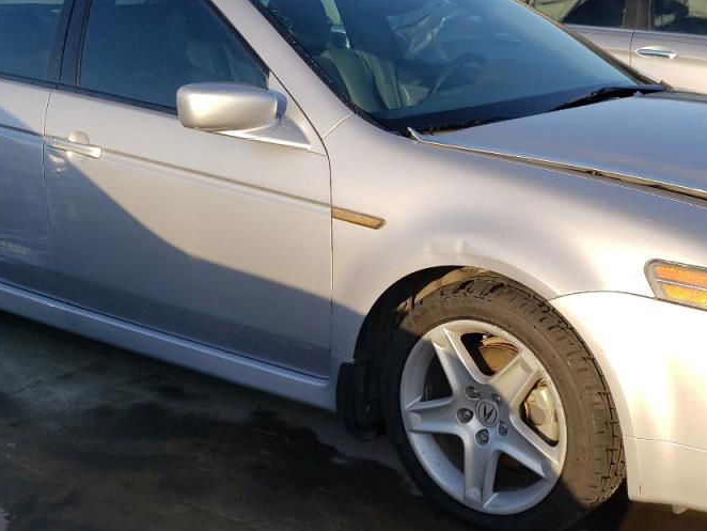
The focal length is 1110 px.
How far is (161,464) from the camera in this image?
145 inches

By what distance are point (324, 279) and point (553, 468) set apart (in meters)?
0.89

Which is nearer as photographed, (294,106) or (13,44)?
(294,106)

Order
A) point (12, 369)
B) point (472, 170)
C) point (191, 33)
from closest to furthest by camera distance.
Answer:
point (472, 170) → point (191, 33) → point (12, 369)

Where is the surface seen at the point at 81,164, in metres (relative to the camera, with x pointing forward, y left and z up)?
(3.91, 0.94, 0.35)

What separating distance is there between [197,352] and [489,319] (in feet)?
3.93

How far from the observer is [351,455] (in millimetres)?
3729

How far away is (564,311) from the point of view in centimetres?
279

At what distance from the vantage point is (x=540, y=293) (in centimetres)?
285

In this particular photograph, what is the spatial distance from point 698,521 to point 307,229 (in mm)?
1487

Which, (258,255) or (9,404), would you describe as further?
(9,404)

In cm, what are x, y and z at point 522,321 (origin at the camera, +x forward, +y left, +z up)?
(289, -45, -15)

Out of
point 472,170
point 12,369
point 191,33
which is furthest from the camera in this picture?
point 12,369

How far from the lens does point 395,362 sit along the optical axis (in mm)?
3243

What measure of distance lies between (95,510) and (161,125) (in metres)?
1.25

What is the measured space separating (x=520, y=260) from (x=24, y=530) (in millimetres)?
1647

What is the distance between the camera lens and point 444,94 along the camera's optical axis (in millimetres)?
3538

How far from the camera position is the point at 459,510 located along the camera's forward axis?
320 centimetres

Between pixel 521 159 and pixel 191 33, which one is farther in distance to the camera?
pixel 191 33

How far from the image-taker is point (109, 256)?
3.92 meters

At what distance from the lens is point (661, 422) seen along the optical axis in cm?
269

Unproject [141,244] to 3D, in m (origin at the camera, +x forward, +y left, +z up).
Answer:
(3.80, 0.71, 0.07)

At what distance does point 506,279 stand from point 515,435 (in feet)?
1.46
